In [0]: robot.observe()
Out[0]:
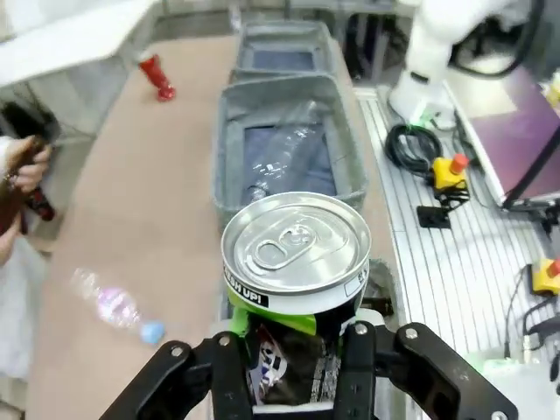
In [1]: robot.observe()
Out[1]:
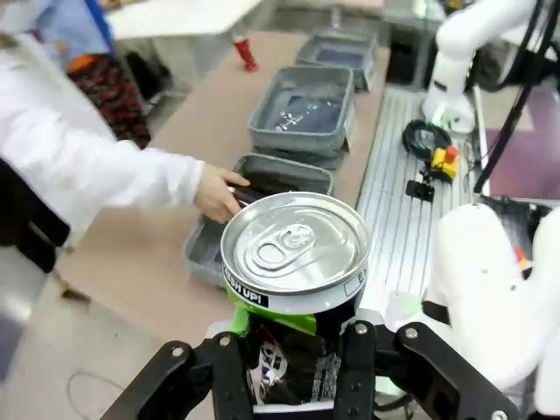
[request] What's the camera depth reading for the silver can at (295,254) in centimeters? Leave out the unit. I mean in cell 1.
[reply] 11.0
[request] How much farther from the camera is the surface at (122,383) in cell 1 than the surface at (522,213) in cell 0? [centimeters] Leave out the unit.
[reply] 62.2
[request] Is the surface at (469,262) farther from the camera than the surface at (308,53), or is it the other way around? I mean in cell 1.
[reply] surface at (308,53)
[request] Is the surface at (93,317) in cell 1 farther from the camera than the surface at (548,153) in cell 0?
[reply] yep
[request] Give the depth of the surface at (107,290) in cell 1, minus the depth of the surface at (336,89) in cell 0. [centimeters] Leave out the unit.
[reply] 8.0
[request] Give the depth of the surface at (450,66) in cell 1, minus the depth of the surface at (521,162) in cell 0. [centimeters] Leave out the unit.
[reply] 13.1
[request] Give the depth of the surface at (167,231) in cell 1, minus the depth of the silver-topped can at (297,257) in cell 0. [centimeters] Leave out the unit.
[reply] 57.3
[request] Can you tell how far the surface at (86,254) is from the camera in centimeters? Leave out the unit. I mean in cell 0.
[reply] 46.7
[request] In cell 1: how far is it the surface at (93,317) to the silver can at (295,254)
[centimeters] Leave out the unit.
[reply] 183.4
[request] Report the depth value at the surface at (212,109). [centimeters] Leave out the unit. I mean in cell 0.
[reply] 66.2
